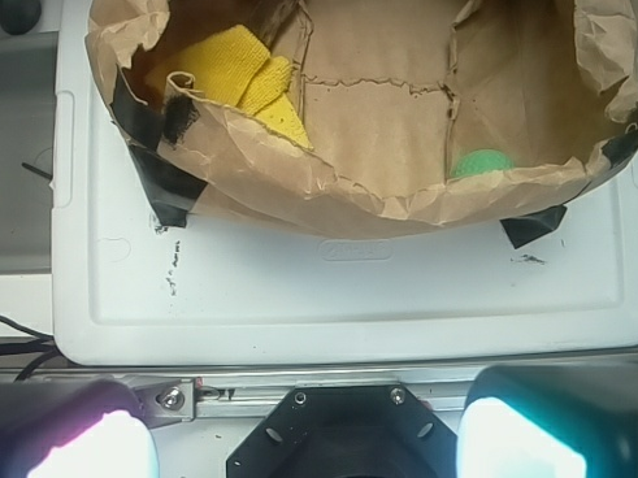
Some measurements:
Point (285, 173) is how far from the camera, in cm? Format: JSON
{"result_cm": 16.3}
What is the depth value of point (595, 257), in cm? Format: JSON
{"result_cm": 29.6}
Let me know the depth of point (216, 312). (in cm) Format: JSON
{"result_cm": 28.2}
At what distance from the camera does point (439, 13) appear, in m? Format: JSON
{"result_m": 0.304}
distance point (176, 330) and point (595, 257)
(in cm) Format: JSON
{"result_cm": 29.1}
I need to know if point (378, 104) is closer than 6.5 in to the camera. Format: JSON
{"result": false}
